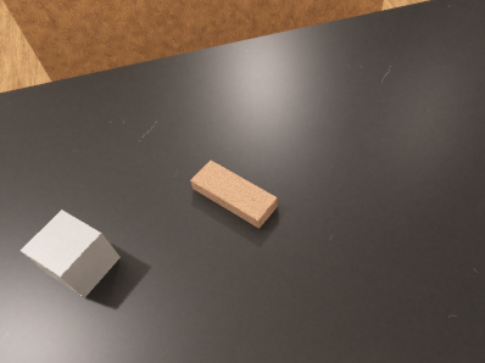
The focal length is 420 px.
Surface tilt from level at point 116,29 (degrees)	90
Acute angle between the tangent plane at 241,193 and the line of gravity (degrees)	90
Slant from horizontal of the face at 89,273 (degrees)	90
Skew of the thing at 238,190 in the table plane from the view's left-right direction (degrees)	38
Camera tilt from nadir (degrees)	37
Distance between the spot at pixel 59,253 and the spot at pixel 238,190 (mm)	148
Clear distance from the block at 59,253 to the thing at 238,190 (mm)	88
